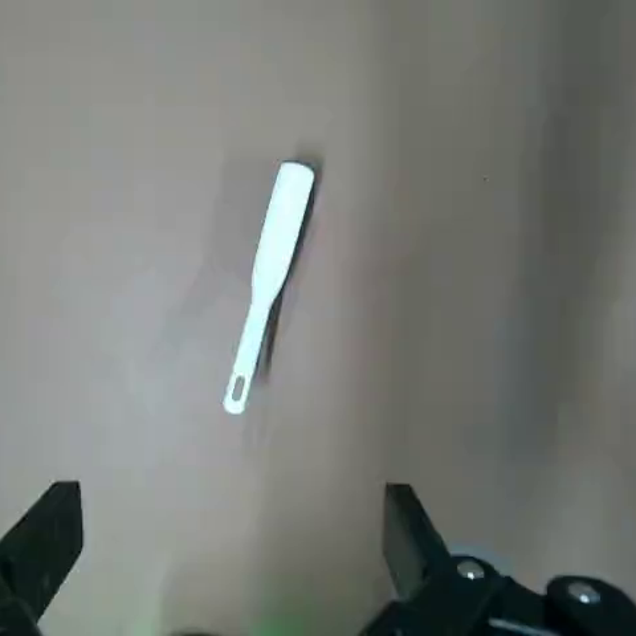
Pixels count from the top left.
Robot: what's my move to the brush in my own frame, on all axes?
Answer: Right: 15 mm, up: 79 mm, forward: 424 mm.
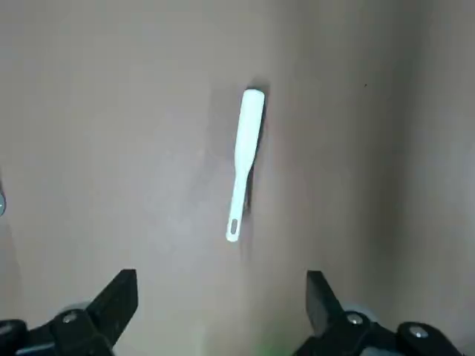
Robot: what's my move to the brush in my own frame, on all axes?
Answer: Right: 12 mm, up: 40 mm, forward: 390 mm.
